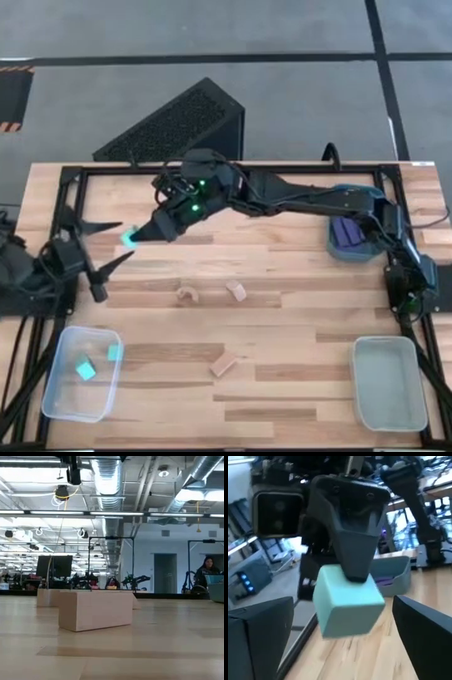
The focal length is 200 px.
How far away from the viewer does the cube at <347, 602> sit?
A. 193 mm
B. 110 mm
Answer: B
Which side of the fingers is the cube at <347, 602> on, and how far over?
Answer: 3 mm to the right
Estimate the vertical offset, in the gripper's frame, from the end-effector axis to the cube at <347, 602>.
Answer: 1 mm up
